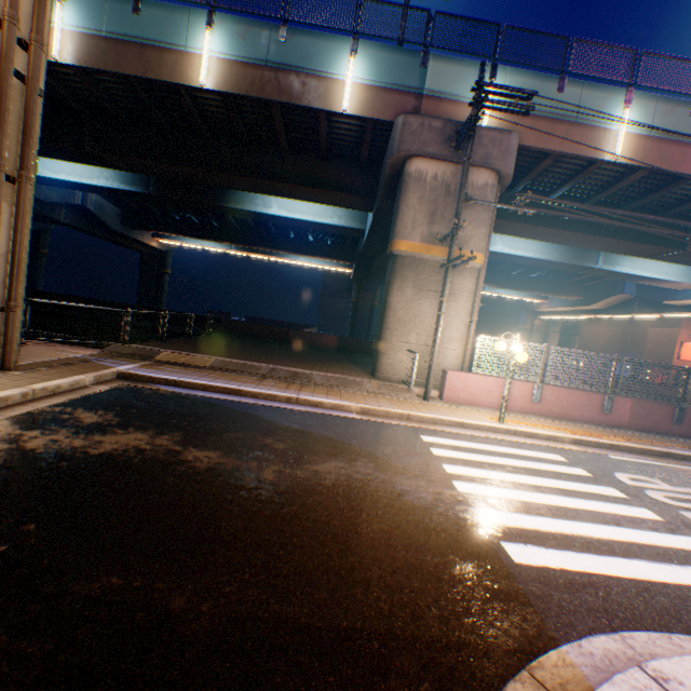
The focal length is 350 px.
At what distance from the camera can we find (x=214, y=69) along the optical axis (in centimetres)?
1207

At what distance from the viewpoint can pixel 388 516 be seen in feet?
13.5

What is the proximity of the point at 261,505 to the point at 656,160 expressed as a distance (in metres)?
17.5

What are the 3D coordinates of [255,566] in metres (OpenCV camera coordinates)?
(-0.78, 1.92, 3.00)

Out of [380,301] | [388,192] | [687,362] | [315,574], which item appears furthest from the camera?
[380,301]

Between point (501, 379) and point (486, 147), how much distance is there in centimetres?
782

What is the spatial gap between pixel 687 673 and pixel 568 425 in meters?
8.97

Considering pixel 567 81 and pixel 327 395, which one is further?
pixel 567 81

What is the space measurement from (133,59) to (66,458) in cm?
1419

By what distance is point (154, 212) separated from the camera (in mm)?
30781

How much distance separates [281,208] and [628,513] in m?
20.9

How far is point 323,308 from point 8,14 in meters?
47.7

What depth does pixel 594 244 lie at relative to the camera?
17469mm

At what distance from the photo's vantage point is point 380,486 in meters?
4.89

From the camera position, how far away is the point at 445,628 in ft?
8.72

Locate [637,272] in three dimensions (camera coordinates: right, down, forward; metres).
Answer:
(18.56, -4.63, 21.95)

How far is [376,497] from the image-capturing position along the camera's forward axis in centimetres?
456

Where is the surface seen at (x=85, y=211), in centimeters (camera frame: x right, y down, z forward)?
(-2100, -1087, 2794)

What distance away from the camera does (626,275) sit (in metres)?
22.5

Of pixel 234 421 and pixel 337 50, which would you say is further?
pixel 337 50

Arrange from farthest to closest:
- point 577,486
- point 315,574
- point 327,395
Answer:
point 327,395 > point 577,486 > point 315,574

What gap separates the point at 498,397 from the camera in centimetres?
1091

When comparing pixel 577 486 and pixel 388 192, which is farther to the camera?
pixel 388 192
